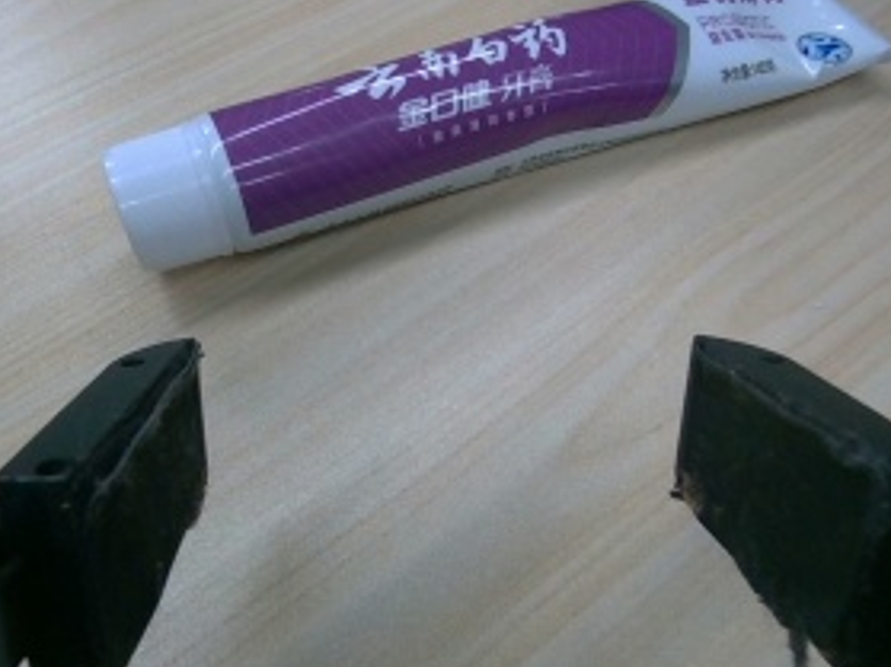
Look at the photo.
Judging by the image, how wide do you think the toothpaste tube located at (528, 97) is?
3.0 cm
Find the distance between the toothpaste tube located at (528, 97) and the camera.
15.1 cm
